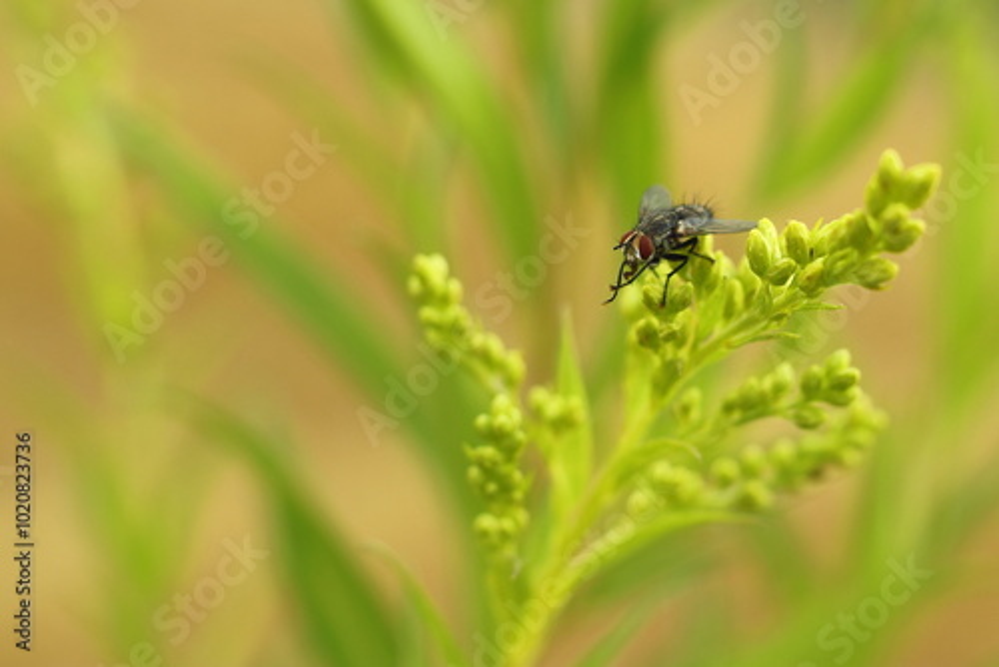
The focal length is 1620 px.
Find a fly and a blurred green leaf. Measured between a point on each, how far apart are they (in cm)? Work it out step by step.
Fly: pixel (668, 236), depth ≈ 9.0 cm
Blurred green leaf: pixel (576, 440), depth ≈ 9.8 cm
Offset across the image ≈ 1.3 cm
Depth offset = 9.8 - 9.0 = 0.8 cm
Straight-line distance = sqrt(offset across the image^2 + depth offset^2) = sqrt(1.3^2 + 0.8^2) = 1.5 cm
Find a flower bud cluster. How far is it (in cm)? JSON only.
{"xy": [848, 236], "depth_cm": 7.9}
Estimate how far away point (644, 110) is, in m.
0.122
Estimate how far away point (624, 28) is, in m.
0.120
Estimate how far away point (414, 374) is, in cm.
13.0
